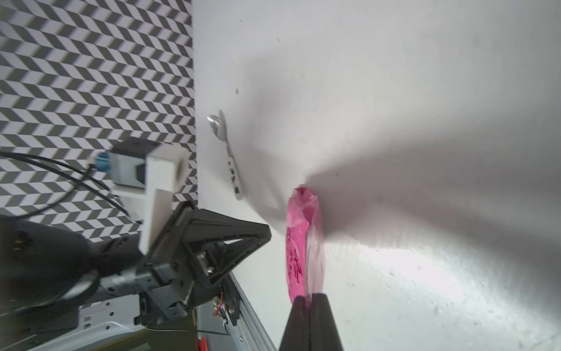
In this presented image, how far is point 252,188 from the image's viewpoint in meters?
0.288

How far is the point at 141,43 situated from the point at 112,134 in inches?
8.37

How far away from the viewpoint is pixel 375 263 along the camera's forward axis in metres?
0.138

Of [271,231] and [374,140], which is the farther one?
[271,231]

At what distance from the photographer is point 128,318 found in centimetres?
32.2

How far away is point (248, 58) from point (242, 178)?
153mm

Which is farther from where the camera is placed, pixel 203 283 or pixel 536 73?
pixel 203 283

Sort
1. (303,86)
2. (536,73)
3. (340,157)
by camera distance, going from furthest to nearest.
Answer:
(303,86) → (340,157) → (536,73)

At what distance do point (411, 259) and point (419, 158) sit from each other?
0.056m

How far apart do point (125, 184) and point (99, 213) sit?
515 millimetres

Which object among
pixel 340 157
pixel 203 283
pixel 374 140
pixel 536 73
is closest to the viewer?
pixel 536 73

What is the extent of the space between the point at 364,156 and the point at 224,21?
0.326 m

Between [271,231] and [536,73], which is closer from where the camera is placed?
[536,73]

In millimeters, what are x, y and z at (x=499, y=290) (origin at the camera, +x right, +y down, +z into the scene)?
(100, 49, 87)

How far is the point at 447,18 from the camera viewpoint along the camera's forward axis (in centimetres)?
10.0

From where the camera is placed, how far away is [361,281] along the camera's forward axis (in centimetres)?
14.8

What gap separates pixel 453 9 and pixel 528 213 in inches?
3.68

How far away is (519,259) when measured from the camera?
0.082 meters

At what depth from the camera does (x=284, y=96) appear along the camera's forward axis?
213mm

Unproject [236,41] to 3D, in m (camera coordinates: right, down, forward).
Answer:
(-0.061, -0.178, 0.305)

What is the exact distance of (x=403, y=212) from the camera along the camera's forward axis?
121 mm

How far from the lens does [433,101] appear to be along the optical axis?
106 mm

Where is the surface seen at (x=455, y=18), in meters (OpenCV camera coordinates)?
(0.084, -0.070, 0.097)
